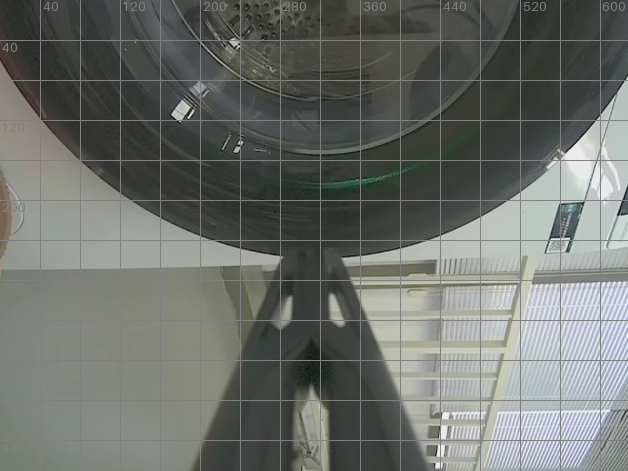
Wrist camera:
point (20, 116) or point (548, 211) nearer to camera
I'd say point (20, 116).
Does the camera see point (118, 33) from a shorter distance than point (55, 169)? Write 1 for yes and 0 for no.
1
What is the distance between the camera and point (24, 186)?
Approximately 46.6 cm.
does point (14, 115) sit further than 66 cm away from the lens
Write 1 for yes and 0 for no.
0
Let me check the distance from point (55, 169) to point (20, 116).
5.6 cm
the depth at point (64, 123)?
Depth: 39.9 cm.
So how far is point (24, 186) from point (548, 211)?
About 52.4 cm.
